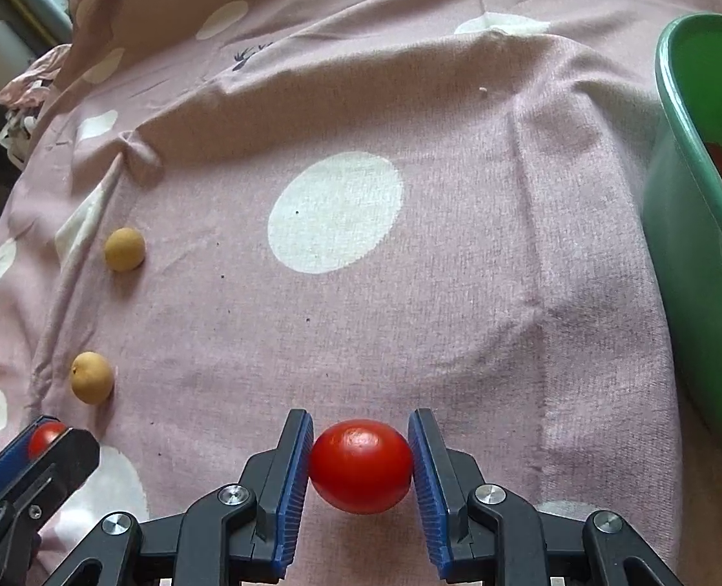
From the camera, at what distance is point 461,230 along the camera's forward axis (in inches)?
6.02

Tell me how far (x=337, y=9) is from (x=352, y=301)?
0.929 ft

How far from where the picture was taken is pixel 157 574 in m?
0.060

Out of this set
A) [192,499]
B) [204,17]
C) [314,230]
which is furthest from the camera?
[204,17]

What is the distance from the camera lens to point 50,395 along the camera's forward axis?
6.55 inches

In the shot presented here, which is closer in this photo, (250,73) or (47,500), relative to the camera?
(47,500)

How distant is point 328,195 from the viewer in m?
0.192

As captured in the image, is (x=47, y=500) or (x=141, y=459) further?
(x=141, y=459)

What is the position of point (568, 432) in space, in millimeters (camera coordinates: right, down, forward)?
(60, 39, 99)

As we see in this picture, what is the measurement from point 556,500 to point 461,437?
0.038m

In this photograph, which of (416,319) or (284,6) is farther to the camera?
(284,6)

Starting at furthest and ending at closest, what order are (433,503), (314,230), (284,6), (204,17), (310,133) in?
(204,17), (284,6), (310,133), (314,230), (433,503)

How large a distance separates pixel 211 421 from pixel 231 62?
0.297m

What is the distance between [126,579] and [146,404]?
5.35 inches

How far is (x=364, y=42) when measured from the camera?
0.232 metres

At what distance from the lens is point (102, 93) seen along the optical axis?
0.375 meters

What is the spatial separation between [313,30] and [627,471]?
0.995ft

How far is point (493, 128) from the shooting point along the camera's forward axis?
0.168 metres

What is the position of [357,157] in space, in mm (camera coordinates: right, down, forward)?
(-2, -70, 197)

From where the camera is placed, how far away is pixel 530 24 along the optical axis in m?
0.214

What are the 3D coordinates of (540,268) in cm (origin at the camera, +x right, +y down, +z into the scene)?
(6.0, -0.9, 12.3)

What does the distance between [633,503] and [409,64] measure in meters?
0.212

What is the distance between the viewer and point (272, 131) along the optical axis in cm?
21.7
